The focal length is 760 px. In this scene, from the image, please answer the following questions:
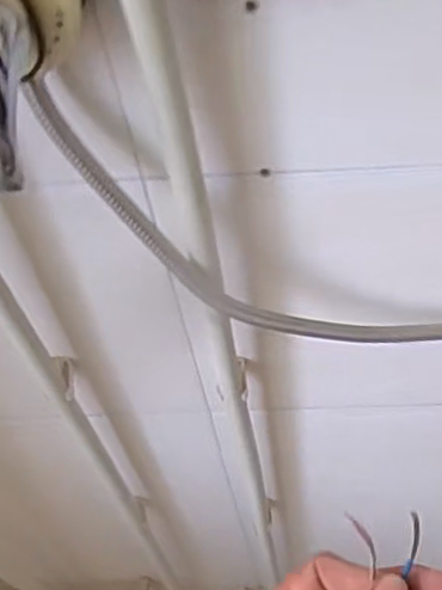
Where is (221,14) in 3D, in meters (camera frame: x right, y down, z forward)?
(0.001, -0.143, 0.418)

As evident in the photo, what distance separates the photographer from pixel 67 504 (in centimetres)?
100.6

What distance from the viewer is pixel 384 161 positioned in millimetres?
499

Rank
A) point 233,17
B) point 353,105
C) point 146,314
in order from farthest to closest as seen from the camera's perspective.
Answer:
point 146,314 > point 353,105 > point 233,17

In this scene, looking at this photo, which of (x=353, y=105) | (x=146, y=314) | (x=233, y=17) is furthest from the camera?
(x=146, y=314)

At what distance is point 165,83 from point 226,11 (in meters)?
0.049

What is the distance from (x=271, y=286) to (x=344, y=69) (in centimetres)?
17.9

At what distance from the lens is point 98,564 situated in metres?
1.086

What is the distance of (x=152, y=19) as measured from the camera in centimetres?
38.1

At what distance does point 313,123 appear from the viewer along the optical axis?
1.572 ft

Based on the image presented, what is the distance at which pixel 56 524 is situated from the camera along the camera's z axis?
1.022 metres

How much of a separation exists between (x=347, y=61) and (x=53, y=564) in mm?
868

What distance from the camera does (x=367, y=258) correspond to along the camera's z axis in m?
0.562

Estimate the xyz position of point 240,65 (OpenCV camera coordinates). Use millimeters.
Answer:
(12, -126, 444)

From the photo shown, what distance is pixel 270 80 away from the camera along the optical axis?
0.455 metres

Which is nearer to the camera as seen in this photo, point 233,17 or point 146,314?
point 233,17

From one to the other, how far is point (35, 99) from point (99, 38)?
0.049 meters

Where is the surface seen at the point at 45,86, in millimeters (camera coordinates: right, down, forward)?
(-95, -112, 445)

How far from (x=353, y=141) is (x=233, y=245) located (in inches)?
4.49

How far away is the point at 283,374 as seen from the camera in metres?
0.698

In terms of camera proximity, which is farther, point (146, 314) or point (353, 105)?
point (146, 314)

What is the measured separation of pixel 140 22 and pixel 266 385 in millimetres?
385
